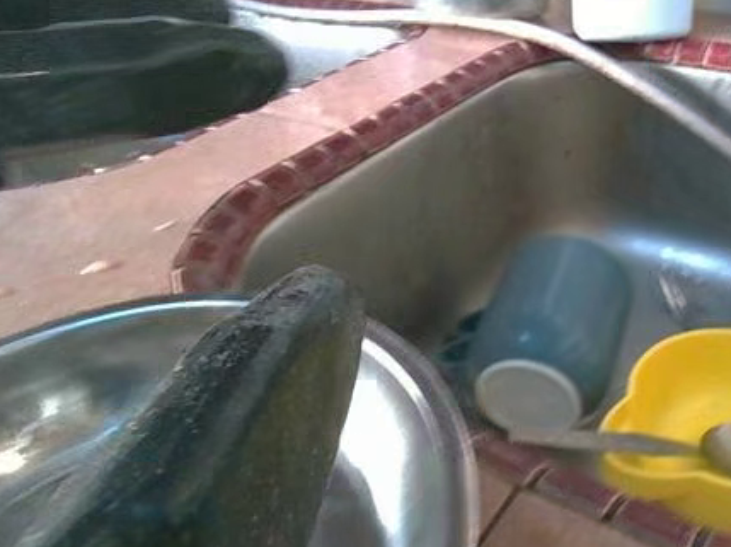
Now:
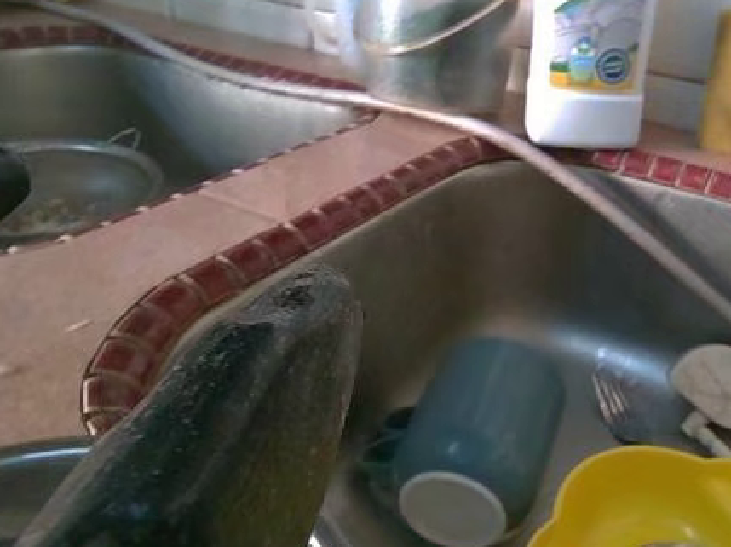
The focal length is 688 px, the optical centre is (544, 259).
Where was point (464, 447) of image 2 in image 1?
[536, 337]
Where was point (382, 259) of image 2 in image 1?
[441, 164]
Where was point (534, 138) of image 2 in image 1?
[583, 36]
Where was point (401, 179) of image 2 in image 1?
[454, 84]
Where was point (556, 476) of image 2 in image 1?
[628, 367]
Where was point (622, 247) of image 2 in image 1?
[682, 140]
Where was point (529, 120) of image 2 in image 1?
[576, 17]
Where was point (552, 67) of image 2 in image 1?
out of view
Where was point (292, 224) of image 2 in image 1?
[352, 130]
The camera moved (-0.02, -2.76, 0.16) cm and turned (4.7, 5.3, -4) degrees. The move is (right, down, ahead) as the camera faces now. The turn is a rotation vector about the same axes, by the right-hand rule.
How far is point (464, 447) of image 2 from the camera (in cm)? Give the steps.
In image 1: (536, 337)
Lens distortion: small
Corrected for the turn = (536, 337) rotated by (-4.7, -5.3, 4) degrees = (464, 392)
Parallax in y = 392 - 447 = -55 px
Pixels from centre = 392 - 259 = 133 px
Depth = (focal length · move down - pixels from centre · move ahead) / parallax = (688 · (-2.76) - 133 · 0.16) / (-55) = (-1898.88 - 21.28) / (-55) = -1920.16 / (-55) = 34.9 cm
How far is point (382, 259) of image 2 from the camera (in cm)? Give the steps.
In image 1: (441, 164)
Lens distortion: small
Corrected for the turn = (441, 164) rotated by (-4.7, -5.3, 4) degrees = (381, 211)
Parallax in y = 211 - 259 = -48 px
Pixels from centre = 211 - 259 = -48 px
Depth = (focal length · move down - pixels from centre · move ahead) / parallax = (688 · (-2.76) - (-48) · 0.16) / (-48) = (-1898.88 - (-7.68)) / (-48) = -1891.2 / (-48) = 39.4 cm
